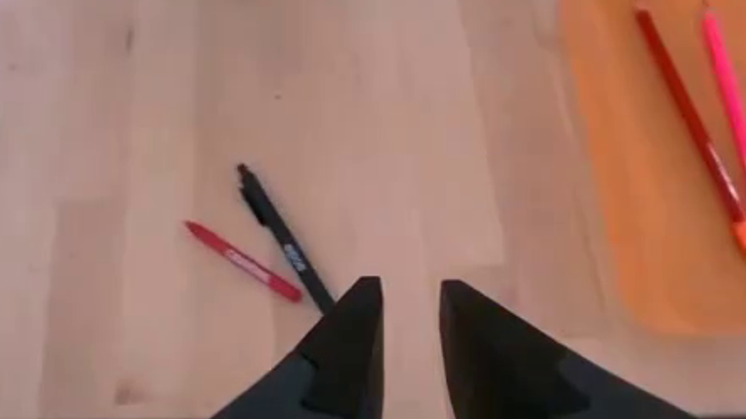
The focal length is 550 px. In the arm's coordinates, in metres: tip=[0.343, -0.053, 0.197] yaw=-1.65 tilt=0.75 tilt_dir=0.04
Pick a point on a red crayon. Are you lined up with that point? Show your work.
Red crayon: at (231, 256)
Spot straight below the gripper: (426, 386)
Offset right in the picture ≈ -0.114 m
Offset up in the picture ≈ 0.076 m
Picture right, in the arm's axes = (cos(yaw), sin(yaw)) = (cos(-1.65), sin(-1.65)) = (-0.079, -0.997)
Picture up, in the arm's axes = (-sin(yaw), cos(yaw)) = (0.997, -0.079)
Move = offset right × picture right + offset up × picture up = -0.114 × (-0.079, -0.997) + 0.076 × (0.997, -0.079) = (0.085, 0.108) m
Goal = tip + move = (0.343, -0.053) + (0.085, 0.108) = (0.428, 0.055) m
Distance to move = √(0.085² + 0.108²) = 0.137 m
Lined up (within 0.02 m)? 0.137 ≥ 0.02, so no
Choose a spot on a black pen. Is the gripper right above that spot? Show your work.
Black pen: at (282, 233)
Spot straight below the gripper: (426, 386)
Offset right in the picture ≈ -0.083 m
Offset up in the picture ≈ 0.089 m
Picture right, in the arm's axes = (cos(yaw), sin(yaw)) = (cos(-1.65), sin(-1.65)) = (-0.079, -0.997)
Picture up, in the arm's axes = (-sin(yaw), cos(yaw)) = (0.997, -0.079)
Move = offset right × picture right + offset up × picture up = -0.083 × (-0.079, -0.997) + 0.089 × (0.997, -0.079) = (0.095, 0.076) m
Goal = tip + move = (0.343, -0.053) + (0.095, 0.076) = (0.438, 0.023) m
Distance to move = √(0.095² + 0.076²) = 0.122 m
Lined up (within 0.02 m)? 0.122 ≥ 0.02, so no
